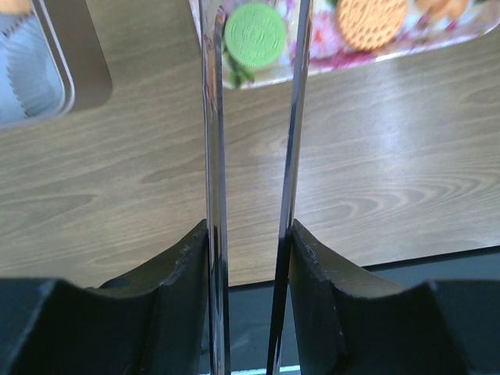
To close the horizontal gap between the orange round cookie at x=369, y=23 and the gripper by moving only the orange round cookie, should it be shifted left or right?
left
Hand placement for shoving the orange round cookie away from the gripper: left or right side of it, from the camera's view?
left
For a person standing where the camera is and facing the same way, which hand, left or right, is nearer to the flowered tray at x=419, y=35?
right
